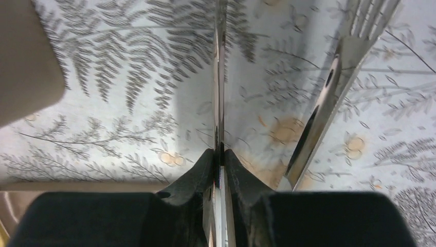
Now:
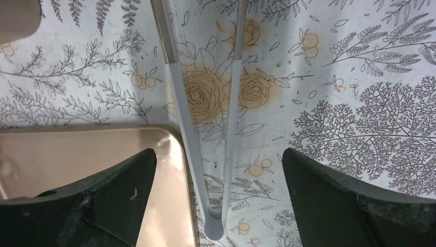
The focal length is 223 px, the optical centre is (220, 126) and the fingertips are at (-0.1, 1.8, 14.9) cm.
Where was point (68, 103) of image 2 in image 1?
[91, 168]
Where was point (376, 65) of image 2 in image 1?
[419, 173]
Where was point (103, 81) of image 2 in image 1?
[129, 154]
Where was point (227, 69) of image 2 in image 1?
[264, 159]
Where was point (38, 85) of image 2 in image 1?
[60, 149]
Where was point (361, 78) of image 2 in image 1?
[400, 182]
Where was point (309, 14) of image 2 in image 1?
[360, 121]
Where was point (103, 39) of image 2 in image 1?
[132, 117]
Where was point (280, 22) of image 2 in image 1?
[328, 124]
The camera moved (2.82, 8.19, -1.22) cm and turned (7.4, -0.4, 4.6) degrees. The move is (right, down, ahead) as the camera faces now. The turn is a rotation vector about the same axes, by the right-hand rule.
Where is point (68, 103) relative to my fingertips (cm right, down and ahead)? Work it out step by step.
In image 1: (91, 168)
Lens distortion: small
With the camera's turn undone = (91, 168) rotated by (-7.4, 0.4, -4.6) degrees = (93, 209)
Shift in y = 209 - 103 = 106 px
Pixels from centre = 209 - 126 = 83 px
Depth = (focal length * move down - pixels from centre * move ahead) / shift = (223 * 8.19 - 83 * (-1.22)) / 106 = (1826.37 - (-101.26)) / 106 = 1927.63 / 106 = 18.2 cm
Right of the camera ~ -12.6 cm
Down from the camera ~ -1.8 cm
Offset = (right, down, depth) - fingertips = (-12.6, -1.8, 18.2) - (-0.1, 1.8, 14.9) = (-12.5, -3.6, 3.3) cm
Between the fingers? no
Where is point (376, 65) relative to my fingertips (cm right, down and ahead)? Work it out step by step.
In image 1: (419, 173)
Lens distortion: small
With the camera's turn undone = (419, 173) rotated by (-7.4, 0.4, -4.6) degrees = (433, 187)
Shift in y = 187 - 65 = 122 px
Pixels from centre = 187 - 126 = 61 px
Depth = (focal length * move down - pixels from centre * move ahead) / shift = (223 * 8.19 - 61 * (-1.22)) / 122 = (1826.37 - (-74.42)) / 122 = 1900.79 / 122 = 15.6 cm
Right of the camera ~ 11.1 cm
Down from the camera ~ -4.3 cm
Offset = (right, down, depth) - fingertips = (11.1, -4.3, 15.6) - (-0.1, 1.8, 14.9) = (11.2, -6.1, 0.7) cm
Between the fingers? no
